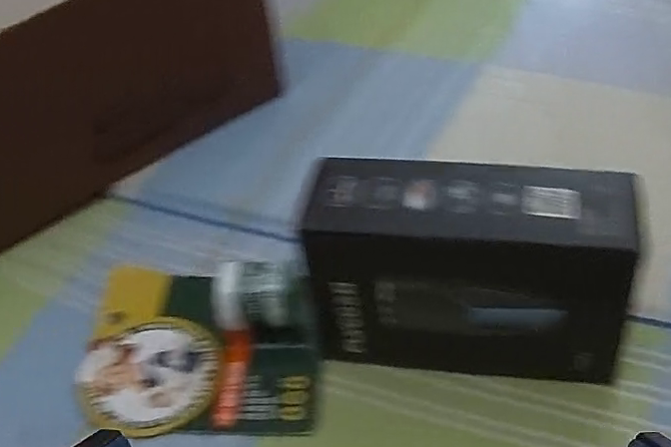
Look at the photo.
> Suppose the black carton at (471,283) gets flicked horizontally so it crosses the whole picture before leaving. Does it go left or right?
left
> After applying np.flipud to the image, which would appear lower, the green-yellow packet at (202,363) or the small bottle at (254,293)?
the small bottle
